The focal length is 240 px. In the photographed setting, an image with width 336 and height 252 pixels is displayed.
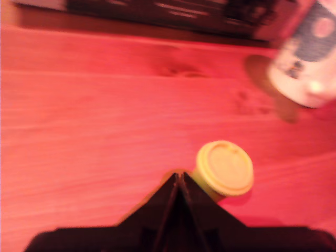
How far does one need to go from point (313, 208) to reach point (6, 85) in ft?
0.705

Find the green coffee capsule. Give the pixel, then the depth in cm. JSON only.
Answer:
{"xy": [225, 168], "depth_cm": 11.6}

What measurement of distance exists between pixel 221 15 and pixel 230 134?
153mm

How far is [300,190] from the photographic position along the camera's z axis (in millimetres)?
172

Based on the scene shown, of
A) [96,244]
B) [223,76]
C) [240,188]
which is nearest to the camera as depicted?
[96,244]

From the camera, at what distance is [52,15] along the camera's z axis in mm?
204

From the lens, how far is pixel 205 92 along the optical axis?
20.8 centimetres

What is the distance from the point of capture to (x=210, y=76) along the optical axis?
8.93 inches

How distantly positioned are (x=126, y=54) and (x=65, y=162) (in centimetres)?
11.5

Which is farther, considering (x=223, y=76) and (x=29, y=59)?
(x=223, y=76)

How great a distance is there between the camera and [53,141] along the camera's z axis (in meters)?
0.131

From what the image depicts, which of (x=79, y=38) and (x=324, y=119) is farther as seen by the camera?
(x=324, y=119)

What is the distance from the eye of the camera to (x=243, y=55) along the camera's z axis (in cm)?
27.9

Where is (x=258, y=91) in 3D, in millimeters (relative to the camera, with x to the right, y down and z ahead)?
(85, -40, 240)

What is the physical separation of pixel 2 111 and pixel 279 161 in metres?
0.187

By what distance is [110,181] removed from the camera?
5.04 inches

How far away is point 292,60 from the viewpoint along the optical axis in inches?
9.18

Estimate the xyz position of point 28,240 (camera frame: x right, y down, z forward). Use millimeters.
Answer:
(-61, 46, 100)
